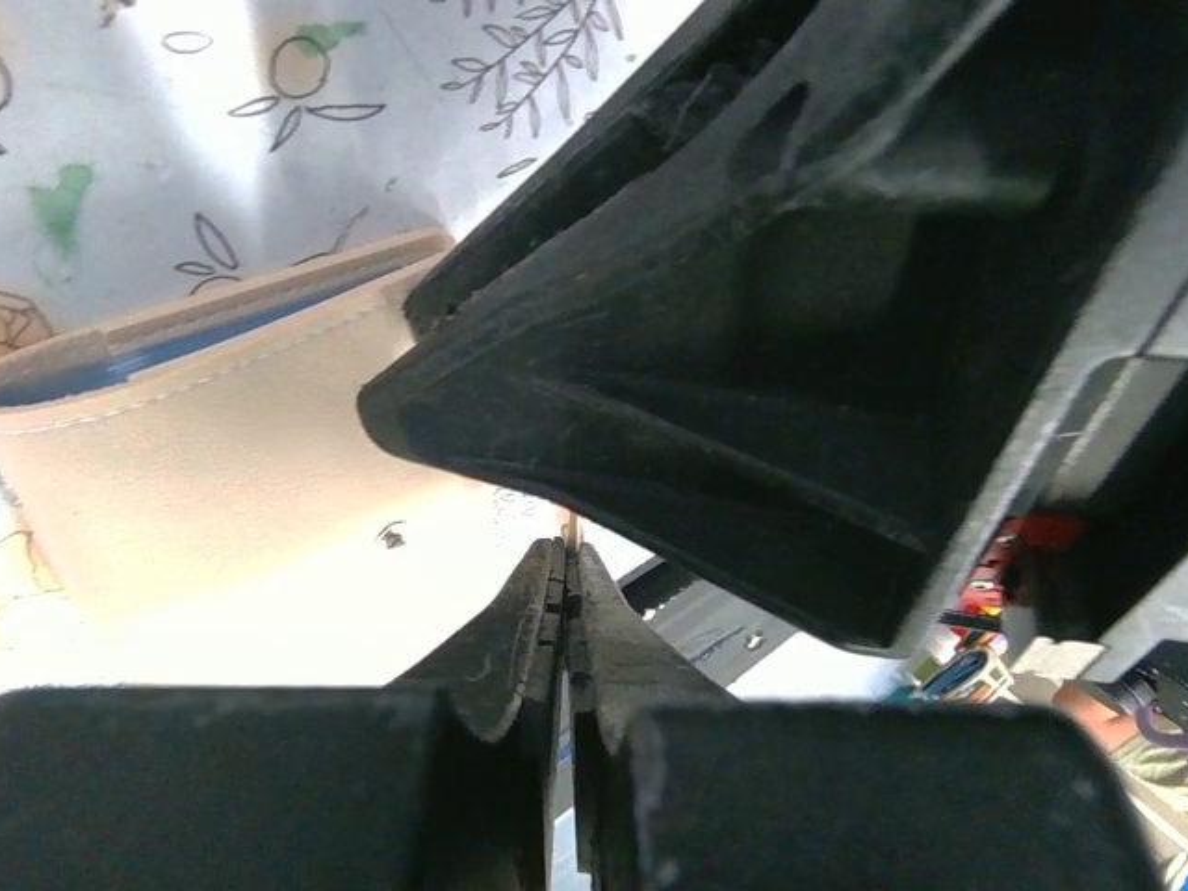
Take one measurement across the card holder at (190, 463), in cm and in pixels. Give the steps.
Actual size ~ 5.1 cm
Edges: (197, 295), (278, 583)
Size in the image = sqrt((278 - 197)**2 + (583 - 295)**2) = 299 px
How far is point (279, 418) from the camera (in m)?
0.123
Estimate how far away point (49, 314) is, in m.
0.109
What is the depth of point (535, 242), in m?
0.111
